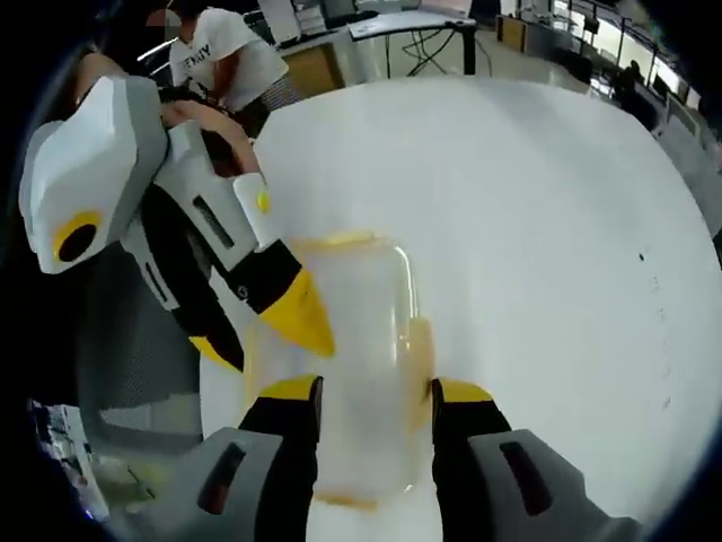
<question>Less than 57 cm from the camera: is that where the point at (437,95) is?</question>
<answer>yes</answer>
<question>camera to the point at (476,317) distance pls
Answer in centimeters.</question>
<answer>around 19.2 cm</answer>
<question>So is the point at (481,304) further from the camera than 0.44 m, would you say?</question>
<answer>no</answer>
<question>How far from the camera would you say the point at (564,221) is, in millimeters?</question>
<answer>around 204 mm</answer>
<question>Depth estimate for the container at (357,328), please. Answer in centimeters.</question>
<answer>around 21.1 cm</answer>
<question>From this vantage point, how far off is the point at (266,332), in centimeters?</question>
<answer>around 22.9 cm</answer>
